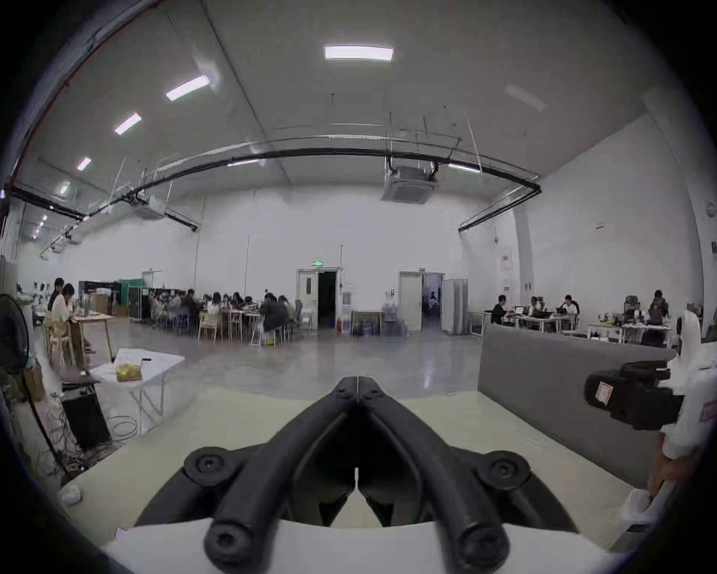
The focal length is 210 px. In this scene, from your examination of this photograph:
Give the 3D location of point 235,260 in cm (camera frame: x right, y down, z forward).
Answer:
(-455.4, -97.8, 706.7)

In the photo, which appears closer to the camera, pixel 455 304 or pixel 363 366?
pixel 363 366

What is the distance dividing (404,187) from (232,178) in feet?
20.882

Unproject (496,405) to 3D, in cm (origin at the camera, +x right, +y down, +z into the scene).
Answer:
(88.3, 75.8, 104.8)

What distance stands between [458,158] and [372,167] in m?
2.805

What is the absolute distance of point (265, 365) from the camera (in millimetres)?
3271

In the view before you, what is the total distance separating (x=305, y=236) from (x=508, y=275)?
785.2 cm

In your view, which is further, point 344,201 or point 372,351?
point 344,201

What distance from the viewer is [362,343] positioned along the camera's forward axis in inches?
221.72

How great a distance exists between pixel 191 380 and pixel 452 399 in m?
3.054

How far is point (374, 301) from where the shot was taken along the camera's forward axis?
738.5 cm

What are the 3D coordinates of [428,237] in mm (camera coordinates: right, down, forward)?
(2648, -1865, 7663)

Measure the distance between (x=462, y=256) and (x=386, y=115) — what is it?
5.813 metres

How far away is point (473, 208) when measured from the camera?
7.835m

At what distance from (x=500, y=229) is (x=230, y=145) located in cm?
999.0

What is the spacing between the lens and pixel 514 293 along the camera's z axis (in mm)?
6659

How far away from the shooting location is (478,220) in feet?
20.780

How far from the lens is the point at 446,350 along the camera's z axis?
4618 millimetres

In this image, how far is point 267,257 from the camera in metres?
7.189

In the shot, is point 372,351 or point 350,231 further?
point 350,231

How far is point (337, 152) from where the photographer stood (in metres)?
3.317
